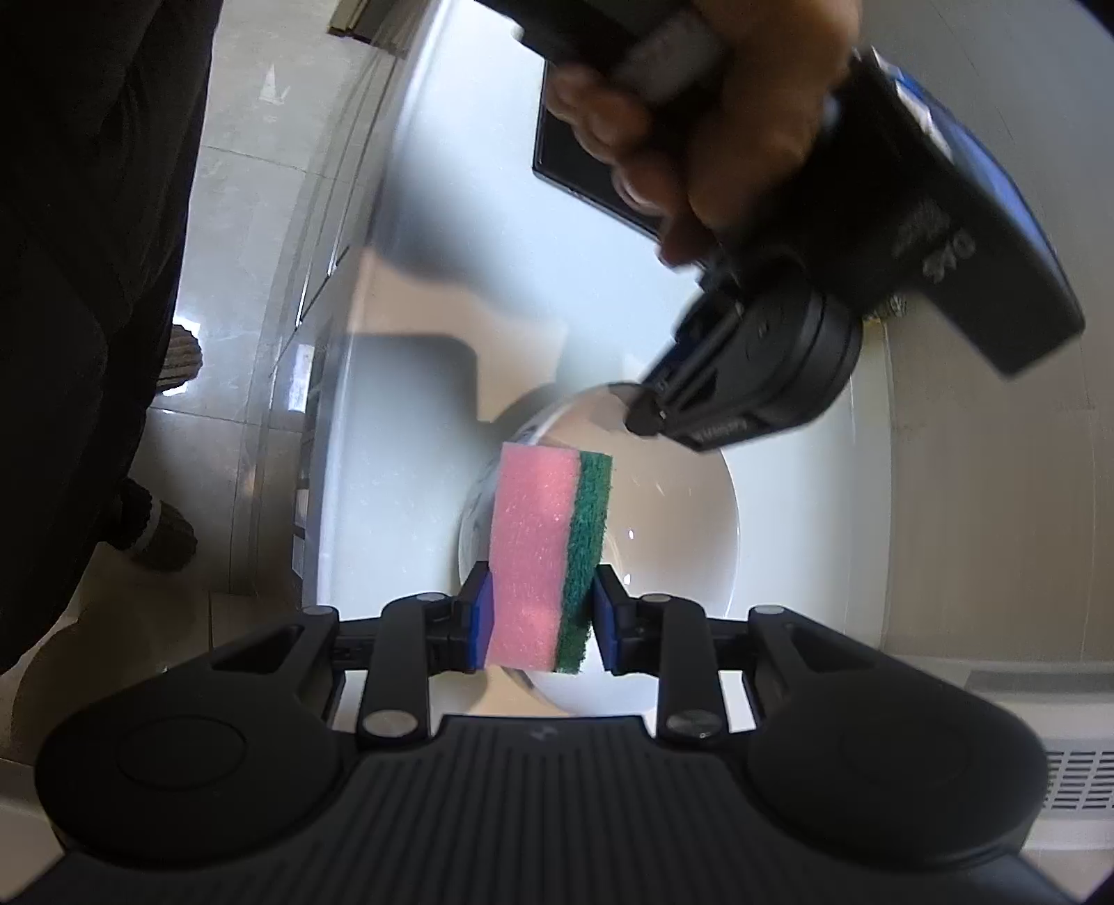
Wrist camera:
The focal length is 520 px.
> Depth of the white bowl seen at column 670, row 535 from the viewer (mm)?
Estimated at 253 mm.
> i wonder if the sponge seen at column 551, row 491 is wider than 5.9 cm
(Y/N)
N.
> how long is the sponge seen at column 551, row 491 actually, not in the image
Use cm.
Maybe 5.8 cm.
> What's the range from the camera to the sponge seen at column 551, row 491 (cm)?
Around 13.2 cm.
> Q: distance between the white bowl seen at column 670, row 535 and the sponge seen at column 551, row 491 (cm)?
My estimate is 13.8 cm.
